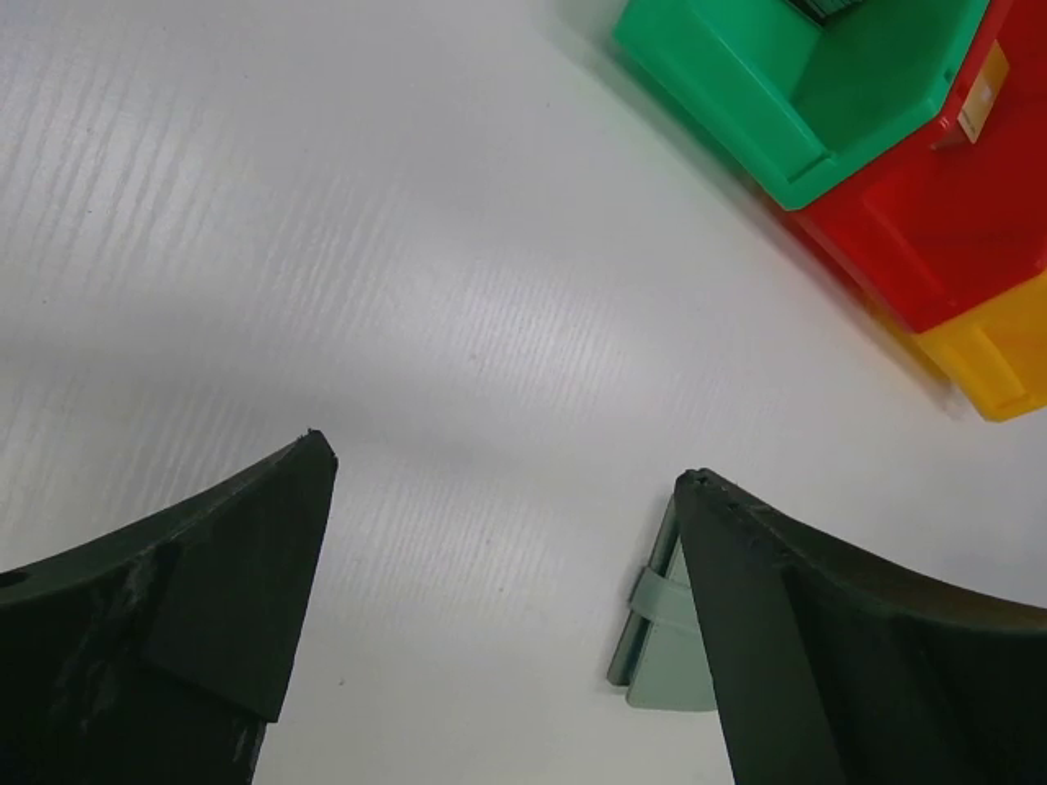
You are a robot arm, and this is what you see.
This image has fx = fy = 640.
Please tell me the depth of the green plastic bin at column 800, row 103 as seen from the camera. about 32 cm
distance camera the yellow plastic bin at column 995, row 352 about 37 cm
